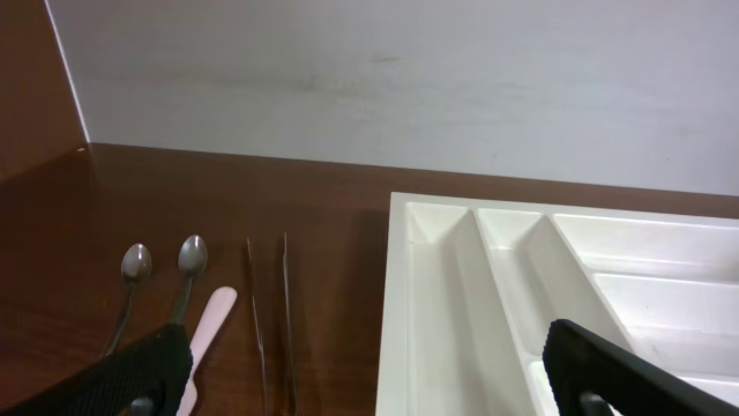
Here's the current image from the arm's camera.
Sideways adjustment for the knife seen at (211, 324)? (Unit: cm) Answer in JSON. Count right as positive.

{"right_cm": -13.3}

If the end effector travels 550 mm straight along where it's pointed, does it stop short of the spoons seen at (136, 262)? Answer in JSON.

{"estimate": false}

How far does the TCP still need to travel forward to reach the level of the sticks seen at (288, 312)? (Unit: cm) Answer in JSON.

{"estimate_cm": 18.6}

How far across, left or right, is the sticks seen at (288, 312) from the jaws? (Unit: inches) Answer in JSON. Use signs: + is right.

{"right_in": -2.9}

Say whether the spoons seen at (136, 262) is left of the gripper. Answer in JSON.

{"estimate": true}

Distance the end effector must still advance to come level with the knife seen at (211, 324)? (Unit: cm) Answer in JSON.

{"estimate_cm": 16.6}

